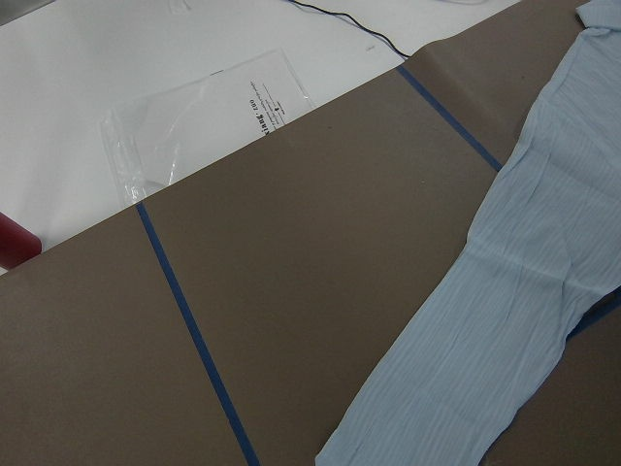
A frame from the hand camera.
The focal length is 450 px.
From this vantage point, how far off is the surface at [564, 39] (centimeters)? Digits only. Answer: 61.7
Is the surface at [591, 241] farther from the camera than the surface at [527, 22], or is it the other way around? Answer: surface at [527, 22]
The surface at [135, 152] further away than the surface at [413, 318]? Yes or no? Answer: yes
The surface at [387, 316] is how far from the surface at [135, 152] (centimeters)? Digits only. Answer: 51.5
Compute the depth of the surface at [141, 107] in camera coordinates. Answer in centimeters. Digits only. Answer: 79.9
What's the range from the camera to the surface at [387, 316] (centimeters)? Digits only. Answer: 47.9
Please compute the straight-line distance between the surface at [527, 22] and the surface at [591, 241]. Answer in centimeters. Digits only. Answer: 34.3
